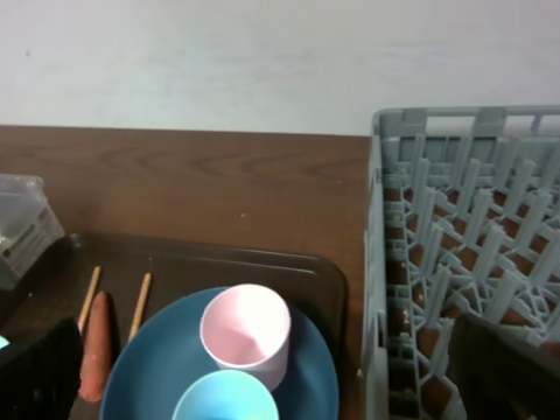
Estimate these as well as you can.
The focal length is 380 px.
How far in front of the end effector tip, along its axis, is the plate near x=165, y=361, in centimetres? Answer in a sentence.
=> The axial distance from the jaws to the plate near x=165, y=361 is 20.4 cm.
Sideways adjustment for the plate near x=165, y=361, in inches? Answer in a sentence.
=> The off-center distance of the plate near x=165, y=361 from the gripper centerline is 3.6 in to the left.
